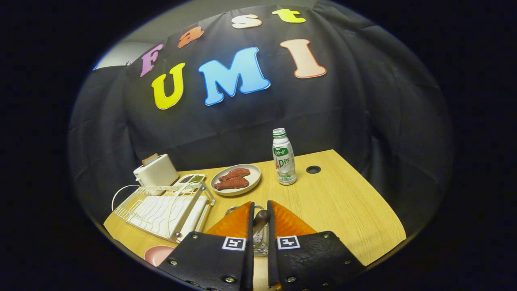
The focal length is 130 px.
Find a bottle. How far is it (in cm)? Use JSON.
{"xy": [282, 148], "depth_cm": 35.0}
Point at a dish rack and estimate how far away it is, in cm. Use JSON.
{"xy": [166, 209], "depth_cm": 33.2}
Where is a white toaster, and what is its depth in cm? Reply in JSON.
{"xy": [156, 174], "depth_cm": 46.2}
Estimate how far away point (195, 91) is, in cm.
57.9
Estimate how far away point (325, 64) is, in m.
0.456
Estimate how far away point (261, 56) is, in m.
0.485
